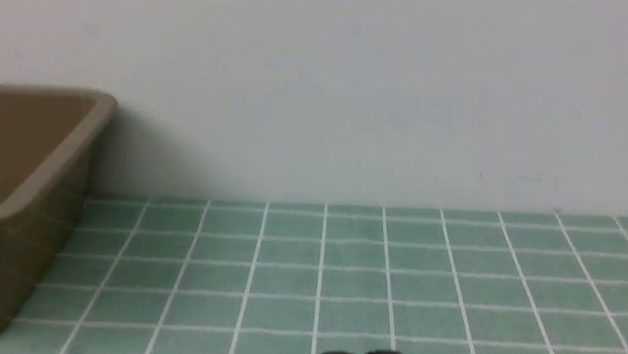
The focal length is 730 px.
pixel column 448, row 184 vs pixel column 253, row 331 closest: pixel column 253, row 331
pixel column 253, row 331–pixel column 46, row 79 distance: 27 cm
pixel column 458, row 6 to pixel column 49, row 104 straight line: 31 cm
lens-to-pixel column 599, row 90 distance: 56 cm
pixel column 49, row 104 distance to camera: 56 cm
depth of pixel column 611, row 47: 55 cm
